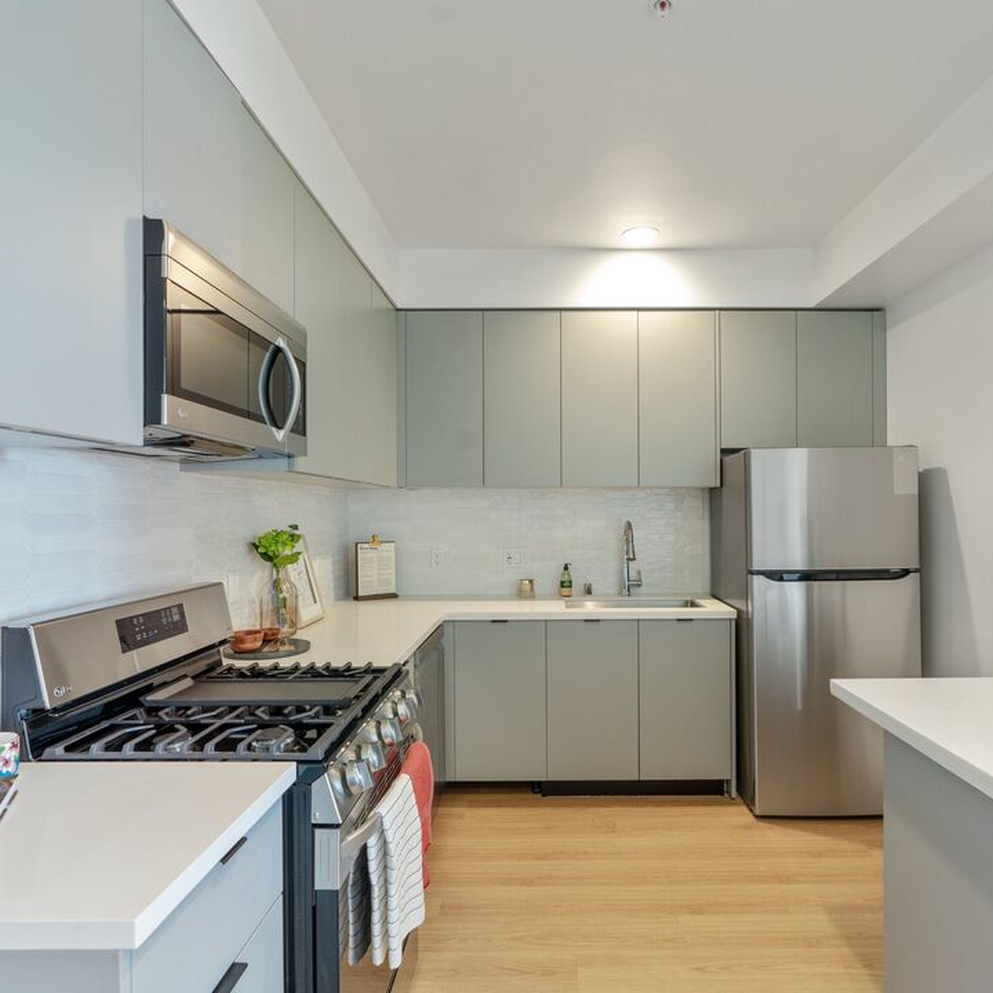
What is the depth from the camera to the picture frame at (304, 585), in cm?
293.9
